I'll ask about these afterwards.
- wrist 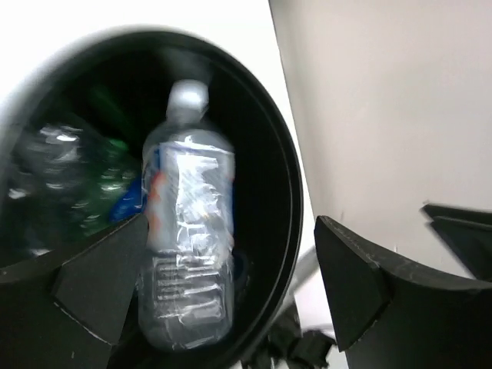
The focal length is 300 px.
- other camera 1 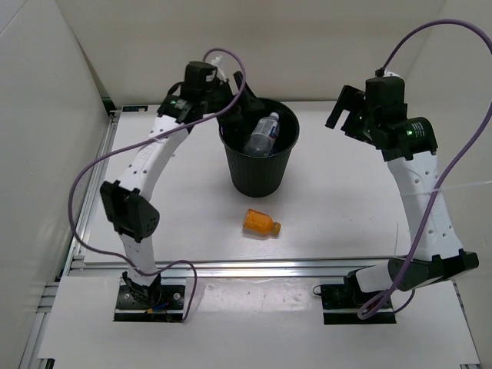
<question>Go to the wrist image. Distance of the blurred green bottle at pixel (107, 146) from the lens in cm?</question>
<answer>About 30.0cm.</answer>
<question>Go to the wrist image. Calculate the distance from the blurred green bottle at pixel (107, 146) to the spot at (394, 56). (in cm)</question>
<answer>It's about 59.8cm.</answer>
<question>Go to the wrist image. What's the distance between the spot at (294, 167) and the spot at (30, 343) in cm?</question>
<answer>Straight line: 23.7cm.</answer>
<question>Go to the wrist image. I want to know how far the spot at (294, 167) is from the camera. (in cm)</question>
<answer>The spot at (294, 167) sits about 27.8cm away.</answer>
